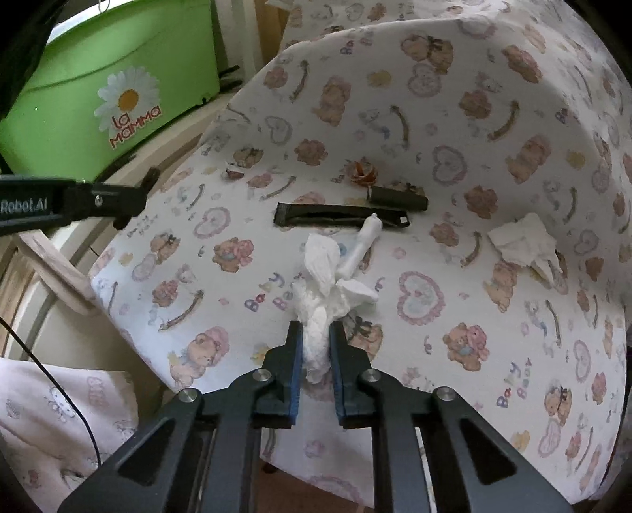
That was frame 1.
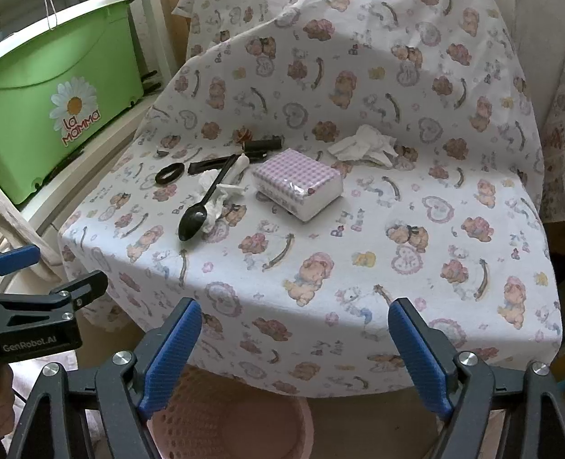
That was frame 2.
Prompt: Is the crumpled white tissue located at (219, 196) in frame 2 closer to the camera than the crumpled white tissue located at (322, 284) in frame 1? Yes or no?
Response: No

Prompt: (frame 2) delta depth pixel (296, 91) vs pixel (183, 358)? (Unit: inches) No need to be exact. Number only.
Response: 9

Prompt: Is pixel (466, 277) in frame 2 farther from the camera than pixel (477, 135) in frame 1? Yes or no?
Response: Yes

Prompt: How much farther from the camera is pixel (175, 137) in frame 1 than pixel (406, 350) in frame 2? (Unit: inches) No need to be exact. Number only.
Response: 8

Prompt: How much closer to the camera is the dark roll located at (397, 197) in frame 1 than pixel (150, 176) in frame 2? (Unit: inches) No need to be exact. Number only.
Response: 6

